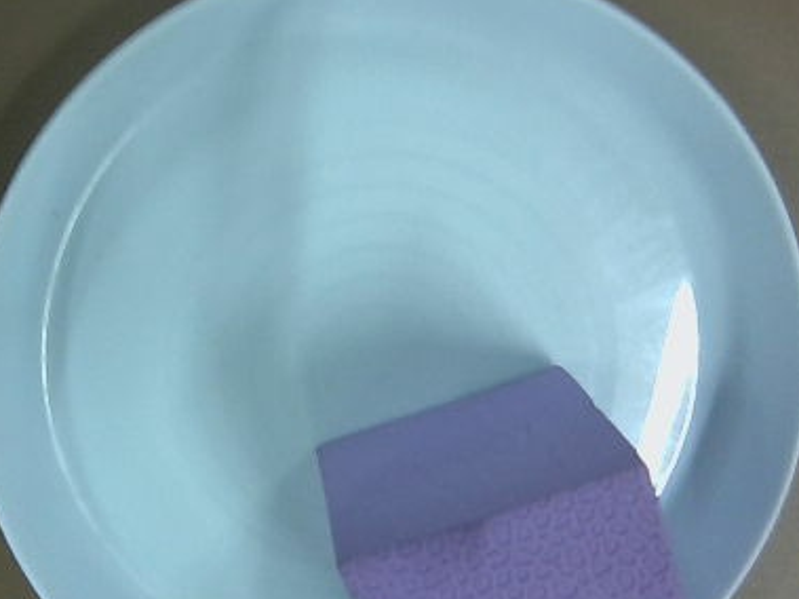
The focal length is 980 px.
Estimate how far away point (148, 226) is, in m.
0.229
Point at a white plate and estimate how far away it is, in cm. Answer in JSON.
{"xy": [195, 302], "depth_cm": 23.2}
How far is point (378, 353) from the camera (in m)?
0.235
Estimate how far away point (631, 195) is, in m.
0.227
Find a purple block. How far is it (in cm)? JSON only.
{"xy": [513, 597], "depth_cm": 18.4}
